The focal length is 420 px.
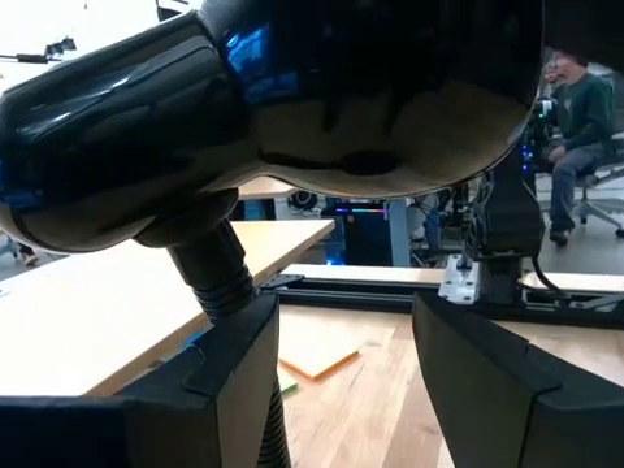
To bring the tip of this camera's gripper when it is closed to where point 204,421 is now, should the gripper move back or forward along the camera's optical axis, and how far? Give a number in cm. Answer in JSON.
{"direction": "back", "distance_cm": 5.7}

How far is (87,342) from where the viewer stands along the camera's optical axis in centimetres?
69.2

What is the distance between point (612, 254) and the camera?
8.134ft

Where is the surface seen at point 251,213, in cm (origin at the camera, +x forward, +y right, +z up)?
(231.3, -33.1, 11.0)

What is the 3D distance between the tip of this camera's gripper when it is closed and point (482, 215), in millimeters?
463

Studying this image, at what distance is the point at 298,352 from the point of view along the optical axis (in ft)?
1.770

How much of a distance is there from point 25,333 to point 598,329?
2.963 feet

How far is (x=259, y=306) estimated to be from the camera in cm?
9.4

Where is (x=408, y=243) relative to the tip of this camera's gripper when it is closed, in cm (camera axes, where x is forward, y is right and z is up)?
(209.5, 49.7, -3.1)

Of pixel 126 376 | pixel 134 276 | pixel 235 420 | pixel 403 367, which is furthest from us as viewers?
pixel 134 276

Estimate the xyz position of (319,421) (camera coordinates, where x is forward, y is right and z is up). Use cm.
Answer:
(41.6, 0.7, -18.7)

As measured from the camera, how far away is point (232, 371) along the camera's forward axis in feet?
0.212

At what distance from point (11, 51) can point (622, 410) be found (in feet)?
17.305

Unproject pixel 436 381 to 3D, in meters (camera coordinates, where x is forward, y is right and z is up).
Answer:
(0.090, 0.027, -0.032)

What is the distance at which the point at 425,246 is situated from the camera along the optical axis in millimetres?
2669

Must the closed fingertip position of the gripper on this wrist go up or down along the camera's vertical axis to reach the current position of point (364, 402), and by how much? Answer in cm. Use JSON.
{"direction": "down", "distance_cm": 15.5}

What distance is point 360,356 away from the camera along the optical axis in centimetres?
51.9

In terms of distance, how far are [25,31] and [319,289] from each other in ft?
15.869

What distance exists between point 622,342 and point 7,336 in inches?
37.54

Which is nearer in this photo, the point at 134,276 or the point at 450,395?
the point at 450,395

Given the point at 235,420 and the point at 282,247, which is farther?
the point at 282,247

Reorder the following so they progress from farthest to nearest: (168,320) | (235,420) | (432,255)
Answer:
(432,255) → (168,320) → (235,420)

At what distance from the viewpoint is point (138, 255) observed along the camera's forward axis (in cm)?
118.3

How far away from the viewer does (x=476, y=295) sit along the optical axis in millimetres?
586

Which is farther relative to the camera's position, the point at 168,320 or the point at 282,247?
the point at 282,247

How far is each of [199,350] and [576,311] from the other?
569 millimetres

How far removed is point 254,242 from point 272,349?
1.073 meters
